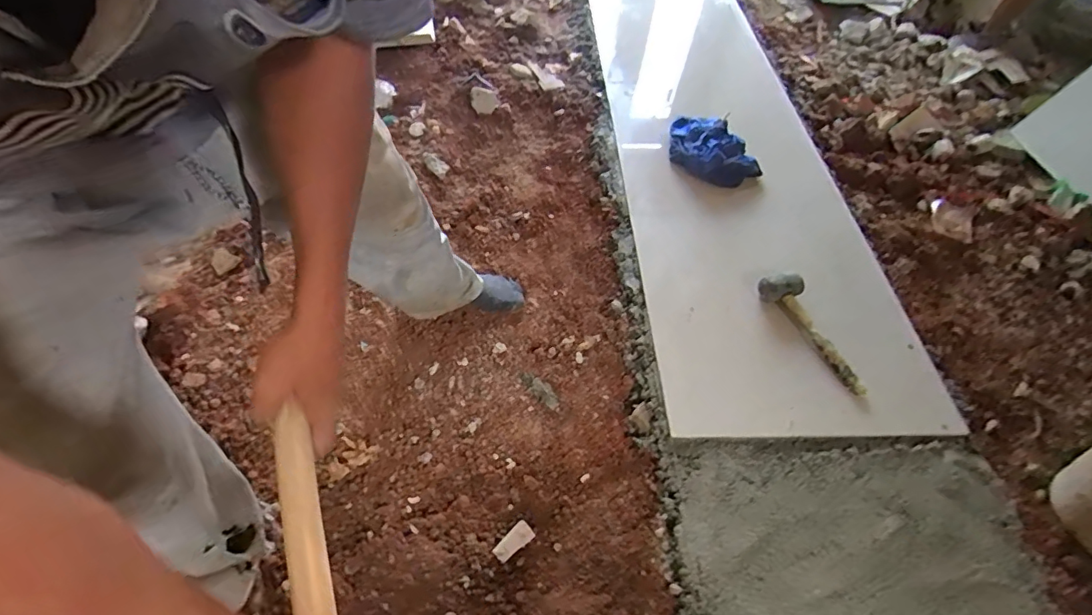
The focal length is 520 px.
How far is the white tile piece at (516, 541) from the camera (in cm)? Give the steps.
Edge pixels: (495, 557), (530, 526)
True size parallel to the image plane ≈ 7.8 cm
Size in the image = √((530 − 495)² + (557 − 526)²) = 47 px
Distance = focal length × true size / size in the image = 520 × 7.8 / 47 = 86.3 cm
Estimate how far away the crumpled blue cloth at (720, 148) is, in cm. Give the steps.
Edge pixels: (670, 161), (757, 161)
True size parallel to the image plane ≈ 24.4 cm
Size in the image = 757 − 670 = 87 px
Distance = focal length × true size / size in the image = 520 × 24.4 / 87 = 145.8 cm
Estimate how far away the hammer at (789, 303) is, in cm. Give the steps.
Edge pixels: (759, 280), (866, 393)
True size parallel to the image plane ≈ 33.1 cm
Size in the image = √((866 − 759)² + (393 − 280)²) = 156 px
Distance = focal length × true size / size in the image = 520 × 33.1 / 156 = 110.3 cm
